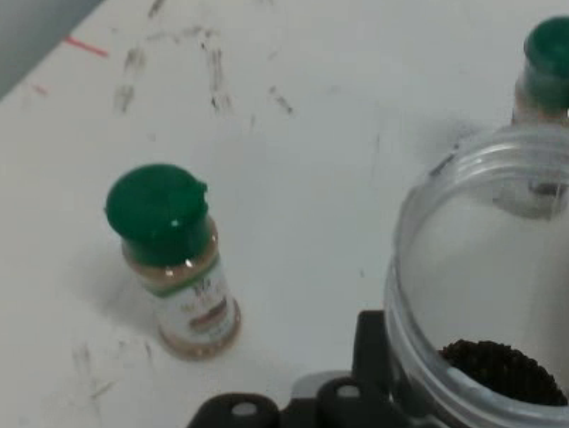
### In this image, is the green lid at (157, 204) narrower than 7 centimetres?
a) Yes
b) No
a)

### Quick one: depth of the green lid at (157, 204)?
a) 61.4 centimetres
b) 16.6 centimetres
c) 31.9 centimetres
c)

